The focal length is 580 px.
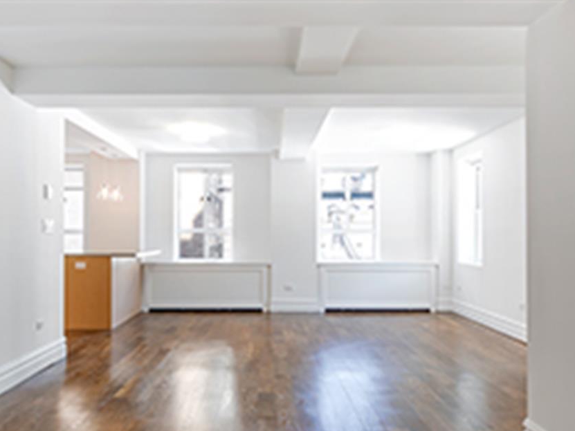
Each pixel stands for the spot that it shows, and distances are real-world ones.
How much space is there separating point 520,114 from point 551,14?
12.2ft

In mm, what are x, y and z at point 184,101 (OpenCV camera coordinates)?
(-831, -918, 4683)

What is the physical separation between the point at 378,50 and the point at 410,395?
2.45 metres

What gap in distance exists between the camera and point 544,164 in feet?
9.49

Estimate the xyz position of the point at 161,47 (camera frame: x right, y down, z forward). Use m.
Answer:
(-0.84, -1.12, 3.88)

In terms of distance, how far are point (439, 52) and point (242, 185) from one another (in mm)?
5714

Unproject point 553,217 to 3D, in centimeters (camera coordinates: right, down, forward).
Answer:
(128, 1, 281)

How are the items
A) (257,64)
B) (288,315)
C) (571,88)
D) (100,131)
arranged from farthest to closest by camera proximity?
1. (288,315)
2. (100,131)
3. (257,64)
4. (571,88)

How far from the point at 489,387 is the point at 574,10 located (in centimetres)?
286

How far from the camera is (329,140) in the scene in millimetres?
7974

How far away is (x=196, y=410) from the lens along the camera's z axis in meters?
3.76

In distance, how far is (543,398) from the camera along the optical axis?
2888mm

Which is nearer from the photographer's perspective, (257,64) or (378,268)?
(257,64)

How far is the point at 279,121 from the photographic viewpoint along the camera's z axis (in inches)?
259

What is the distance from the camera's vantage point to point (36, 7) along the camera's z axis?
272 cm

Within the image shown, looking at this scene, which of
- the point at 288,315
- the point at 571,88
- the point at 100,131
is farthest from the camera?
the point at 288,315

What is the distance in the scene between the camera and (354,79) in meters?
4.40

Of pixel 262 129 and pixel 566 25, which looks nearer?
pixel 566 25

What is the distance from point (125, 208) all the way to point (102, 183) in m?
0.56

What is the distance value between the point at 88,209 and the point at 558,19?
26.1 feet

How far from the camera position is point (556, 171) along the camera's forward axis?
2773 mm

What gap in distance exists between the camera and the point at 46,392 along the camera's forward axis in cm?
422
